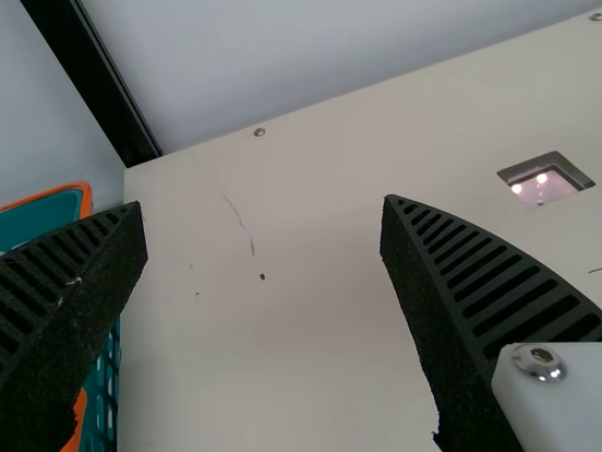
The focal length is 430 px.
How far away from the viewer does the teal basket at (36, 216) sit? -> 17.2 in
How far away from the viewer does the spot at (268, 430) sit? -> 11.4 in
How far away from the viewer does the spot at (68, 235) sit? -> 4.3 in
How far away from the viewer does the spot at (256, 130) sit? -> 20.0 in
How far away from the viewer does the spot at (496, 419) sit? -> 2.7 in
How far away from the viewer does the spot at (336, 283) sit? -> 13.9 in
